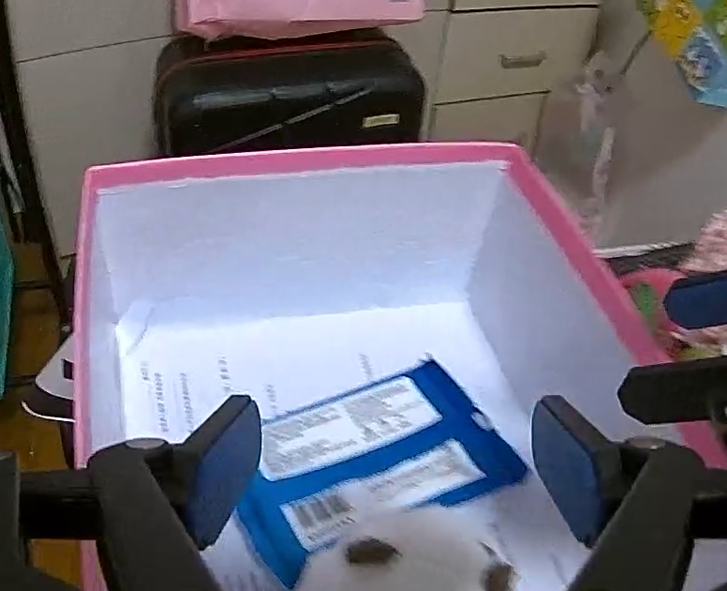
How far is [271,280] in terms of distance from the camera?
1.157 feet

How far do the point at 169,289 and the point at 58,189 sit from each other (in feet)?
2.687

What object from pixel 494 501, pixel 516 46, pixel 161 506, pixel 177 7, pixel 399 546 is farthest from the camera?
pixel 516 46

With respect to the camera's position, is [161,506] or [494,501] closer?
[161,506]

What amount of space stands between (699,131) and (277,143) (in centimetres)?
70.6

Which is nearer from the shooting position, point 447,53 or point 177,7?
point 177,7

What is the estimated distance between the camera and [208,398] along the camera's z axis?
13.24 inches

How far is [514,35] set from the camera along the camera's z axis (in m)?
1.184

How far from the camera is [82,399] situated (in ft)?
0.684

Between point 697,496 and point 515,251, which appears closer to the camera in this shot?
point 697,496

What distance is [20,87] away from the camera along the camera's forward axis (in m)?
0.898

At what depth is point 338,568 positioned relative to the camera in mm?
216

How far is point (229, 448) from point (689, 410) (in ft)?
0.383

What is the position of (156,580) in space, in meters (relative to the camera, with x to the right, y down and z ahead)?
(-0.022, 0.030, 0.067)

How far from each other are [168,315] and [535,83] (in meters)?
1.113

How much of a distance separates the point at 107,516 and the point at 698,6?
1034mm

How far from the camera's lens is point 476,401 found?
35.4 centimetres

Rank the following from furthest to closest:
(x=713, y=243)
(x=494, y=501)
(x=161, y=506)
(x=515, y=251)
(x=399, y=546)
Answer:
1. (x=713, y=243)
2. (x=515, y=251)
3. (x=494, y=501)
4. (x=399, y=546)
5. (x=161, y=506)

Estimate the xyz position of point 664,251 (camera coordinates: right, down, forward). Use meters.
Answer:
(0.211, -0.029, 0.460)

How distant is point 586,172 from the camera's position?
1.284m

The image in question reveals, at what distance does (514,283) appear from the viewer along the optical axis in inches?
13.55

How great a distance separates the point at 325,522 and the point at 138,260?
0.490 ft

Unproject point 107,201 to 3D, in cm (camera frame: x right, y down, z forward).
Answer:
(-11.3, -4.0, 29.4)
